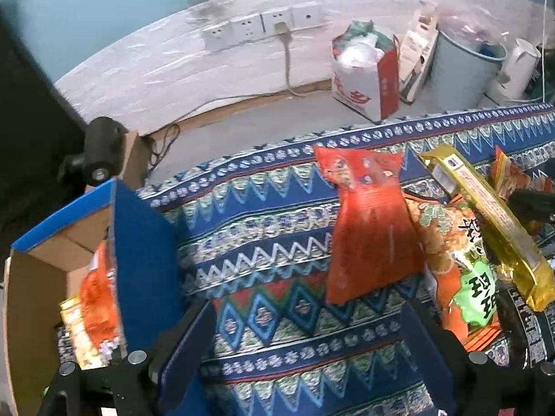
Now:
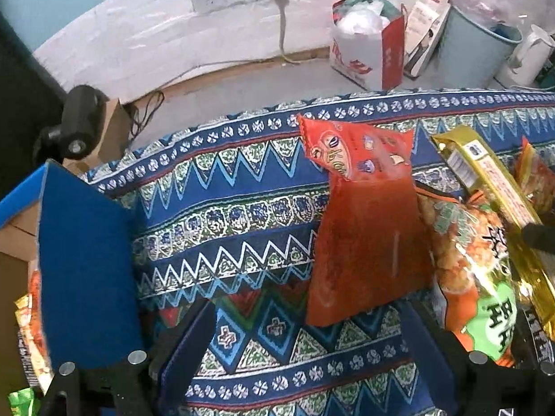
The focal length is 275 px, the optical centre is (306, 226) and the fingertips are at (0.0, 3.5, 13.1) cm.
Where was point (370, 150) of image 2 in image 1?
[368, 168]
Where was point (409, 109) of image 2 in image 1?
[399, 135]
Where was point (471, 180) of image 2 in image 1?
[452, 187]
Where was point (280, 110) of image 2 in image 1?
[297, 141]
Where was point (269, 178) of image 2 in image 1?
[292, 194]
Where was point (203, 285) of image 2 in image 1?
[244, 277]
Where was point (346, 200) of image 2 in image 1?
[352, 207]
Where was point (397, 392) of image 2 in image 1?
[403, 361]
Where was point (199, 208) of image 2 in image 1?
[238, 218]
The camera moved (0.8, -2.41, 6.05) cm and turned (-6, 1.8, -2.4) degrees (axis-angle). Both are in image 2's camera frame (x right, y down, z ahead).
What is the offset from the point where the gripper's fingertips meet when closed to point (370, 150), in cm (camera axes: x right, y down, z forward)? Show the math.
Match in image 1: (368, 168)
Lens distortion: too large to triangulate
Depth ≈ 16.9 cm
Right of the camera ≈ 4.1 cm
Down from the camera ≈ -4.9 cm
Offset = (right, down, depth) − fingertips = (4.1, -4.9, 16.9) − (0.0, 3.5, 13.1) = (4.1, -8.4, 3.8) cm
Would closing now pinch that exact spot? no
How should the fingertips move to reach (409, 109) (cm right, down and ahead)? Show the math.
Match in image 1: (399, 135)
Lens distortion: too large to triangulate
Depth ≈ 23.3 cm
Right of the camera ≈ 9.8 cm
Down from the camera ≈ -11.2 cm
Offset = (right, down, depth) − fingertips = (9.8, -11.2, 23.3) − (0.0, 3.5, 13.1) = (9.8, -14.7, 10.2) cm
Would closing now pinch that exact spot? no
